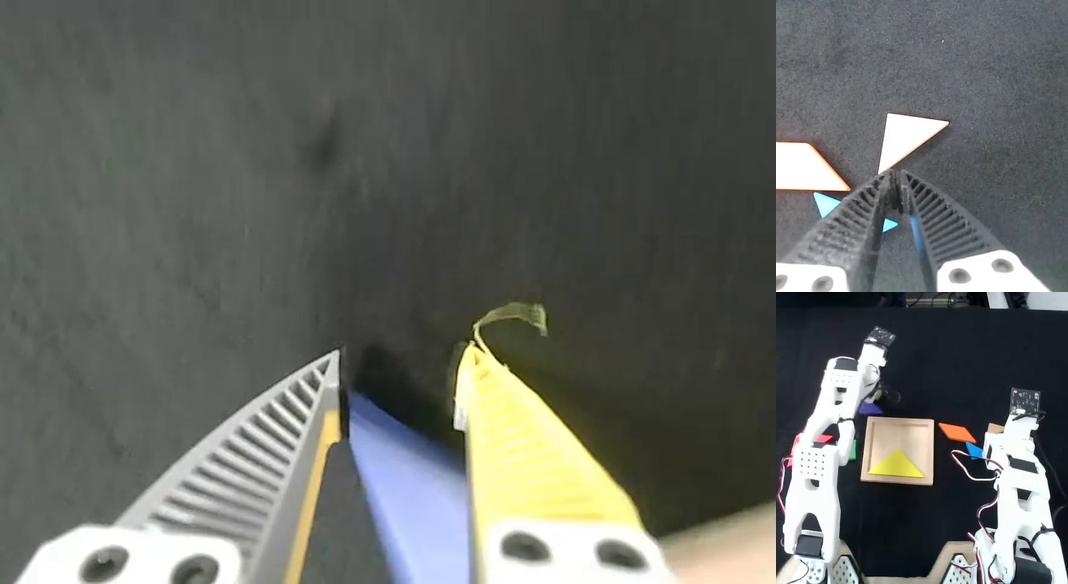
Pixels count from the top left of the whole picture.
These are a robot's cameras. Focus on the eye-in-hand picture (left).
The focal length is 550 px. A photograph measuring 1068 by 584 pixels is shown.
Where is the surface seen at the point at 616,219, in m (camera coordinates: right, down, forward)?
(0.050, -0.014, 0.115)

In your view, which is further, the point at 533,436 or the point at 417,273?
the point at 417,273

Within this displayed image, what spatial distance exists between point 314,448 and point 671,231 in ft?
0.28

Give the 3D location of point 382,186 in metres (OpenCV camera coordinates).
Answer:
(0.002, -0.021, 0.119)

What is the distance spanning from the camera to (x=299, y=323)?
0.13m

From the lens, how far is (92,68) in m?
0.12

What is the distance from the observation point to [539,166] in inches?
4.52

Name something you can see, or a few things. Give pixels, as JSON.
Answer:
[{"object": "purple triangle", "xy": [408, 499]}]

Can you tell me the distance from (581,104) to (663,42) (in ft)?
0.06

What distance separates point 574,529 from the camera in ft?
0.24

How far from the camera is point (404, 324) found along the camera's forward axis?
12.5 centimetres

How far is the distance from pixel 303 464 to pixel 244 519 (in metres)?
0.02

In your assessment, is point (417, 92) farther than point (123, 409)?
No

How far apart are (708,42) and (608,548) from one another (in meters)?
0.10

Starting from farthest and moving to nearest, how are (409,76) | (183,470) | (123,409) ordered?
(123,409) → (409,76) → (183,470)

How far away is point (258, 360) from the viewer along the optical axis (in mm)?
130

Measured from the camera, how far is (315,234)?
12.3cm

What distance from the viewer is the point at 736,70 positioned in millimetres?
107
